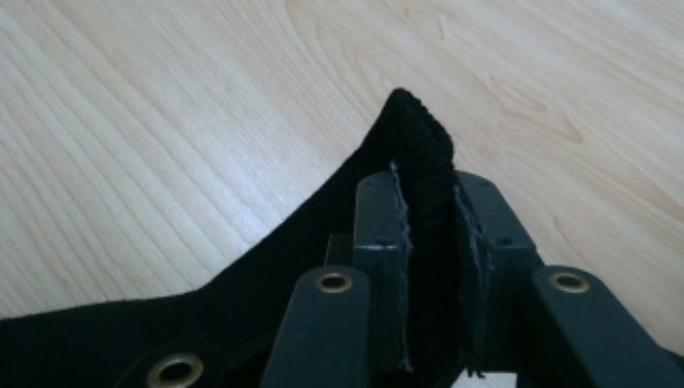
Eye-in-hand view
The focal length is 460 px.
> What's the difference between how far the spot at [678, 34] is and how far the spot at [49, 272] is from the camera?
2.9 in
> What's the depth to the spot at [524, 196]?
8.5 in
> Depth estimate for the spot at [346, 107], please.
9.5 in
> How much extra depth does the spot at [680, 331] have over the spot at [613, 308]?
4.8 in
> Tell me how far into the scene the spot at [337, 304] sits, measured from the camera.
2.6 in
> I'd like to know the distance between the spot at [346, 107] and the spot at [49, 272].
5.9 in
